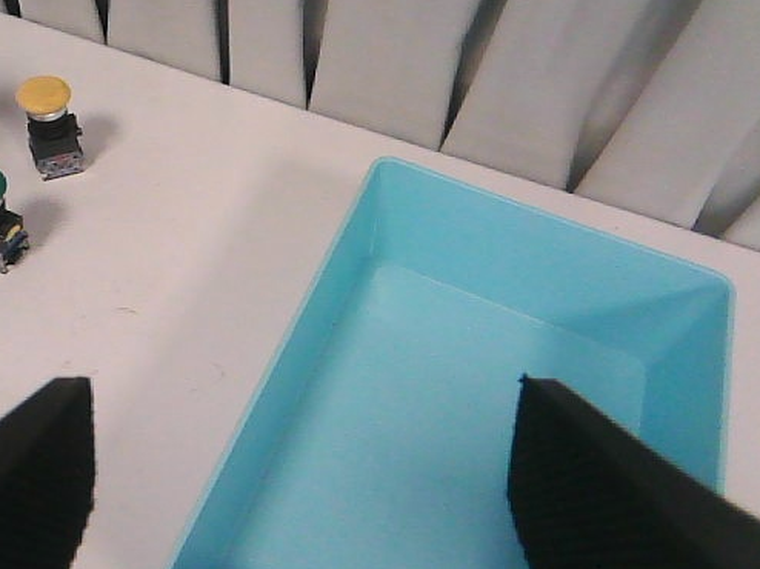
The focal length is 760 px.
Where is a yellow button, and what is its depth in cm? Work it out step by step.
Pixel: (46, 94)
Edge pixels: (16, 95), (70, 95)
Apparent size = 70 - 16 = 54 px
Physical size ≈ 3.8 cm
Distance = focal length · physical size / apparent size = 760 · 3.8 / 54 = 53.5 cm
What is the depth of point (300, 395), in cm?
50.3
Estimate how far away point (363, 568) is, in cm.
44.5
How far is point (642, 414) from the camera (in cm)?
52.1
